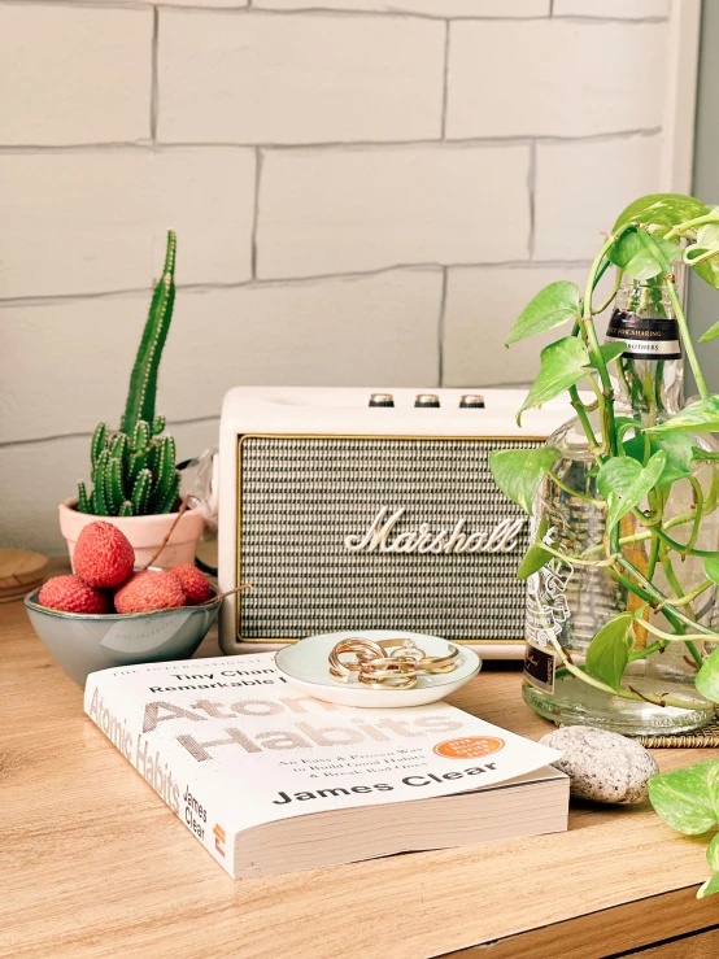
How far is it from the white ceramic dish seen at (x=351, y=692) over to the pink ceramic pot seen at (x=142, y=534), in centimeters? 23.5 cm.
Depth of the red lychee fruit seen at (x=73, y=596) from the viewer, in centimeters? 97.5 cm.
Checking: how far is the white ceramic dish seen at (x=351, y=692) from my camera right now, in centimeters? 91.0 cm.
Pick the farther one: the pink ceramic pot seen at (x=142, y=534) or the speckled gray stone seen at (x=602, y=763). The pink ceramic pot.
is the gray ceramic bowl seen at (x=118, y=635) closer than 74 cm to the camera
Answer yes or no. No.
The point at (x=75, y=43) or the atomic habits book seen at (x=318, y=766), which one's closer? The atomic habits book seen at (x=318, y=766).
